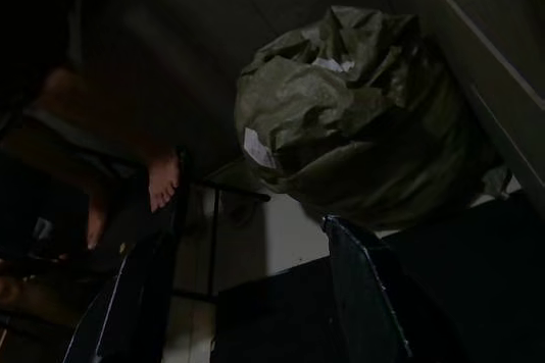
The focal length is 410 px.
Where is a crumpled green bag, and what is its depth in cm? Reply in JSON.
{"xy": [352, 116], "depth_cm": 81.3}
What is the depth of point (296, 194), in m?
1.019
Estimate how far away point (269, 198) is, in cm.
140.4
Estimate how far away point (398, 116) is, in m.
0.829
